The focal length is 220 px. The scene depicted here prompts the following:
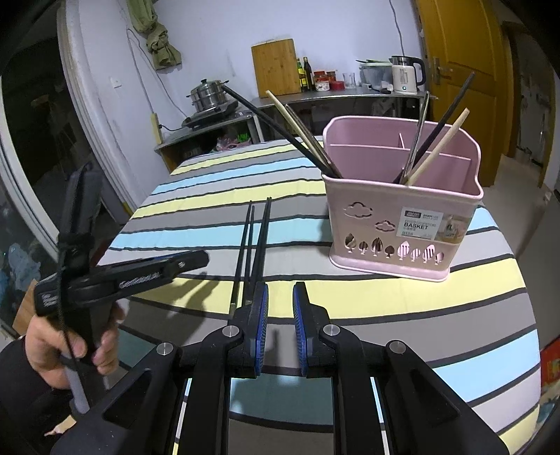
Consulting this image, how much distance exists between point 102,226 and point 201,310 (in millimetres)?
2824

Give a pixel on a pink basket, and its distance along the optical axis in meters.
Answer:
[402,224], 0.165 meters

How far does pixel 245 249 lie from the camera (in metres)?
0.290

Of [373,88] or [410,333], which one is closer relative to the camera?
[410,333]

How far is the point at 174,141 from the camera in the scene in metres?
1.216

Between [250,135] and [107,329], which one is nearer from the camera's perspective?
[107,329]

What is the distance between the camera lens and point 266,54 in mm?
1123

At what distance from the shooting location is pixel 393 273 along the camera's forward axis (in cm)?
20.6

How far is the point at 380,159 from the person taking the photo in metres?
0.177

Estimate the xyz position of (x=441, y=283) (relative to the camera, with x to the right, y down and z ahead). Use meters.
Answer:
(0.178, 0.053, 0.182)

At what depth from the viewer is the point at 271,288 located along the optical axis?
0.776 ft

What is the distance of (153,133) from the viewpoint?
1.195m

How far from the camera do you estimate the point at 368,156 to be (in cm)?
18.1

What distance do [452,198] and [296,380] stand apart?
19.8cm

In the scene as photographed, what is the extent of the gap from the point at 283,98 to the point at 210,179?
1.007 m

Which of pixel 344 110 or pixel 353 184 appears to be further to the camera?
pixel 344 110

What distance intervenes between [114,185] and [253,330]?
1.584 metres

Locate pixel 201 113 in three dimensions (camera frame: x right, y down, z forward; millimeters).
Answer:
(-496, -779, 1163)
